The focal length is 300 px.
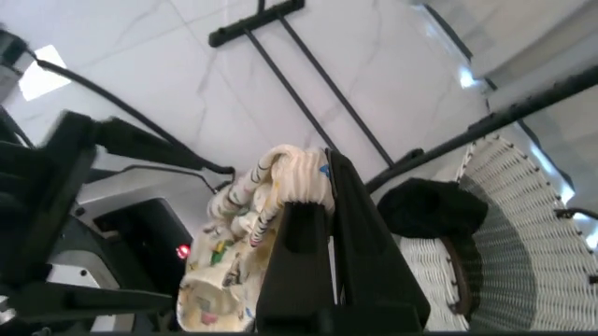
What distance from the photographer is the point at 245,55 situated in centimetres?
105.9

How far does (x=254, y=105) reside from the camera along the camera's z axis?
1021 mm

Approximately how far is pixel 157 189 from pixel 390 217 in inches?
19.29

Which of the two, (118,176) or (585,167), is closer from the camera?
(118,176)

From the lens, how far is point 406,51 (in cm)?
121.3

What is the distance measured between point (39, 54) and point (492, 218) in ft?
4.516

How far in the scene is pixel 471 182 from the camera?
76.7cm

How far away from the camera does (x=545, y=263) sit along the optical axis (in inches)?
26.35

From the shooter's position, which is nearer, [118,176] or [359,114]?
[118,176]

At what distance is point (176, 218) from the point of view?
0.641 meters

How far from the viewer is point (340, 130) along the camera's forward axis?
106.3cm

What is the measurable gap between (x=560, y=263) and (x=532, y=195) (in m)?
0.153

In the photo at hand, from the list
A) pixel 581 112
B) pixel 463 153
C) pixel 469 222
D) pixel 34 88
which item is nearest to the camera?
pixel 469 222

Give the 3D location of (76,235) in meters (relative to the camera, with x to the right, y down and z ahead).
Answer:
(-0.287, 0.087, 0.393)

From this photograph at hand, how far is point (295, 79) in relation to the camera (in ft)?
3.535

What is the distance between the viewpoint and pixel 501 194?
0.719 meters

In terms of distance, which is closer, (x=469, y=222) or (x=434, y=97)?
(x=469, y=222)

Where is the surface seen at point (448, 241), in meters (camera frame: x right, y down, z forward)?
(0.268, 0.127, 0.529)

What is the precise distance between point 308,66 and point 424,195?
73.7 cm

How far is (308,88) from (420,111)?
0.441 meters

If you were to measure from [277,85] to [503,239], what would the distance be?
2.667 feet

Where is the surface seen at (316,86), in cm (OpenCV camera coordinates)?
(7.3, -29.9, 108.8)

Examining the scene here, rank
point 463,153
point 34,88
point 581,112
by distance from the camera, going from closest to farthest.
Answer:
point 463,153
point 34,88
point 581,112
